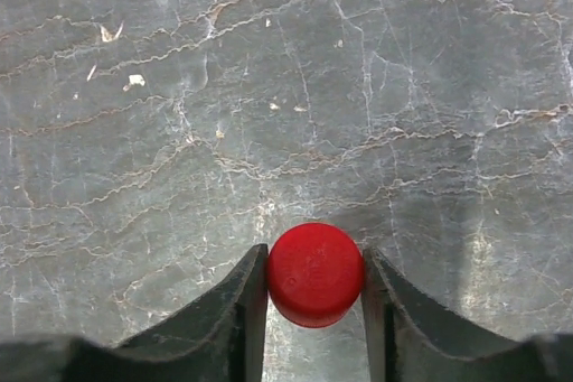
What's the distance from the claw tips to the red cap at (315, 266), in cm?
approximately 0.9 centimetres

